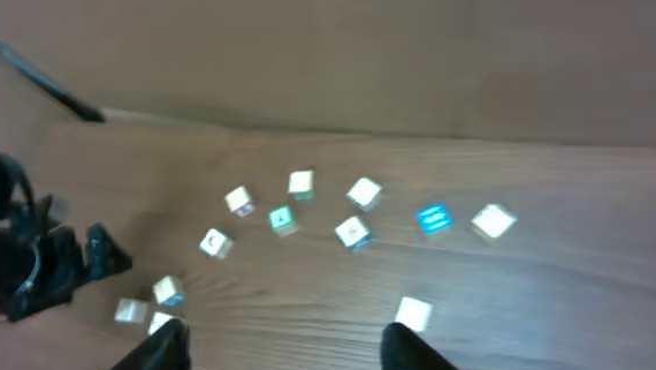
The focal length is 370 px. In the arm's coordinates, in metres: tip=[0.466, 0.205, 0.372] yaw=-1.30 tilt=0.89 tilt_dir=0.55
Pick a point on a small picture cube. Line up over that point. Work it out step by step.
Small picture cube: pixel (363, 194)
Going straight down, the gripper lands at: (402, 362)
Offset right in the image: about -0.027 m
Offset up in the image: about 0.204 m
Image right, in the arm's axes = (cos(yaw), sin(yaw)) = (cos(-1.30), sin(-1.30)) = (0.267, -0.964)
Image up, in the arm's axes = (-sin(yaw), cos(yaw)) = (0.964, 0.267)
Move = offset right * image right + offset up * image up = -0.027 * (0.267, -0.964) + 0.204 * (0.964, 0.267) = (0.189, 0.080) m
New position = tip + move = (0.466, 0.205) + (0.189, 0.080) = (0.655, 0.285) m
Length of the move = sqrt(0.189^2 + 0.080^2) = 0.205 m
Lined up before the move (within 0.02 m)? 0.205 >= 0.02, so no
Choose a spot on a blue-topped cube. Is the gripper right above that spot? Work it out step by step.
Blue-topped cube: pixel (434, 218)
Going straight down, the gripper lands at: (402, 362)
Offset right in the image: about 0.056 m
Offset up in the image: about 0.159 m
Image right, in the arm's axes = (cos(yaw), sin(yaw)) = (cos(-1.30), sin(-1.30)) = (0.267, -0.964)
Image up, in the arm's axes = (-sin(yaw), cos(yaw)) = (0.964, 0.267)
Move = offset right * image right + offset up * image up = 0.056 * (0.267, -0.964) + 0.159 * (0.964, 0.267) = (0.168, -0.012) m
New position = tip + move = (0.466, 0.205) + (0.168, -0.012) = (0.634, 0.193) m
Length of the move = sqrt(0.168^2 + (-0.012)^2) = 0.168 m
Lined up (within 0.02 m)? 0.168 >= 0.02, so no
